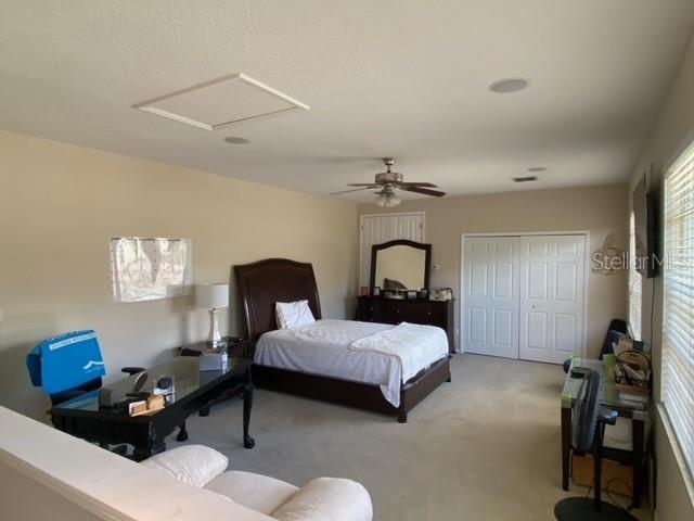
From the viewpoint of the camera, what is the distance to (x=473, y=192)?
6.17 m

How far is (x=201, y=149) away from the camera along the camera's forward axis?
11.9 feet

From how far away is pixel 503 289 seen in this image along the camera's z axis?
20.7ft

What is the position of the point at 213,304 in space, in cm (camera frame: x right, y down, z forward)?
(-140, 46, 427)

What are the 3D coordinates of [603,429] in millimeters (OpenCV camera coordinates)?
(1627, 1070, 2592)

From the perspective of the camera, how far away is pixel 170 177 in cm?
430

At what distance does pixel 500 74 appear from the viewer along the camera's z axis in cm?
208

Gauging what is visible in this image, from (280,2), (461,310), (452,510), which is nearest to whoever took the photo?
(280,2)

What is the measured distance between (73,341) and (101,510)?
7.59 ft

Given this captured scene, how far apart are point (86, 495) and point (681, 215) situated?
2.71 metres

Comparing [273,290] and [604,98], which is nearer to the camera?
[604,98]

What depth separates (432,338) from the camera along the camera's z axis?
479 centimetres

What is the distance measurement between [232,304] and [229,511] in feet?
13.7

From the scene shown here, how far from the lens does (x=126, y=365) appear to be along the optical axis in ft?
12.9

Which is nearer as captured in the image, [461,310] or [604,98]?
[604,98]

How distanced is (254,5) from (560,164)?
372 centimetres

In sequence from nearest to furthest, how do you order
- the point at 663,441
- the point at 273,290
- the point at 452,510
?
the point at 663,441 < the point at 452,510 < the point at 273,290

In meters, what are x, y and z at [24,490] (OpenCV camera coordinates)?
(-1.12, 0.80, 1.42)

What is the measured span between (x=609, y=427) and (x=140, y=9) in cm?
363

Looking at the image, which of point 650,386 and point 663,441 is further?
point 650,386

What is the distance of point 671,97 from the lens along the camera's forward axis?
7.25 feet

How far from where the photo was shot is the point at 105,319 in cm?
374

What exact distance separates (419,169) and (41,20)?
11.4 ft
